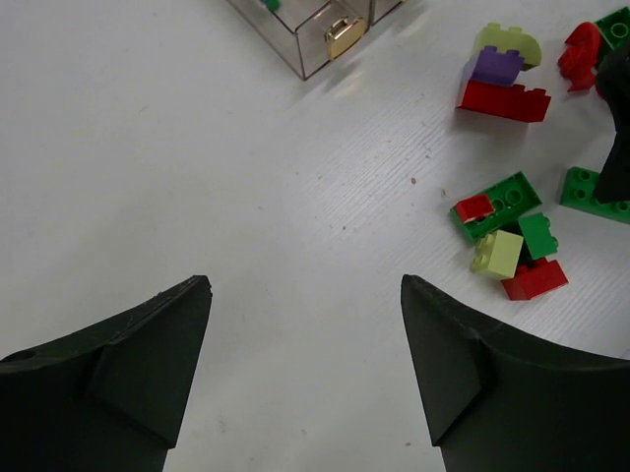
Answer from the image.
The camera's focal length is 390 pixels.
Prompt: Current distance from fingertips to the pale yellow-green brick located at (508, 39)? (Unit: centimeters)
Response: Looks like 26.1 centimeters.

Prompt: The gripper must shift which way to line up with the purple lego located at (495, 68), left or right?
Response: The answer is right.

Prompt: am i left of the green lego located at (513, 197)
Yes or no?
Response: Yes.

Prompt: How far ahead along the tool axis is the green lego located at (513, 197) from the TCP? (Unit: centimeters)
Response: Something like 13.9 centimeters.

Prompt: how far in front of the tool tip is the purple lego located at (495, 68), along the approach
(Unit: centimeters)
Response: That'd be 19.6 centimeters.

